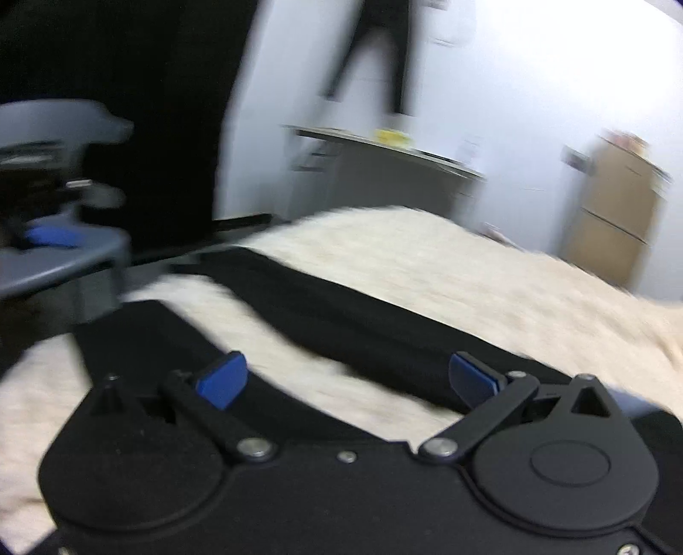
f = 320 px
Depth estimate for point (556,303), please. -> 19.0 inches
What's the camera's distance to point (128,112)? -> 37.2 inches
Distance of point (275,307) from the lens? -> 12.5 inches
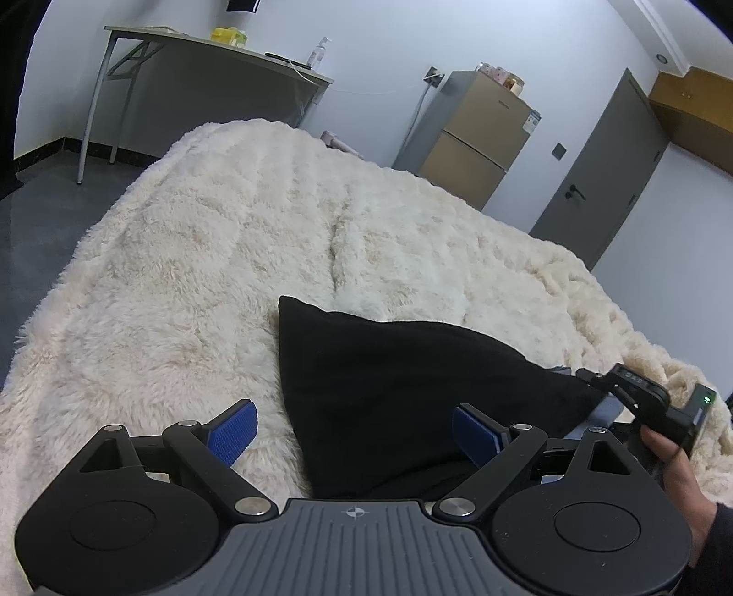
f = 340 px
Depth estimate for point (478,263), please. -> 24.4 inches
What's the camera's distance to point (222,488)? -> 2.6 inches
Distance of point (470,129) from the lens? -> 47.7 inches
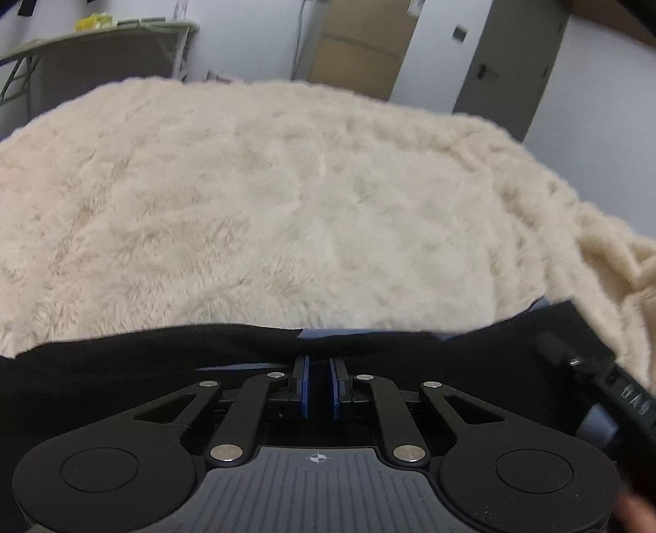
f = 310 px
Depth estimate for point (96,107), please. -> 14.5 inches
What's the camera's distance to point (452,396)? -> 3.3 inches
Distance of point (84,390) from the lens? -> 4.1 inches
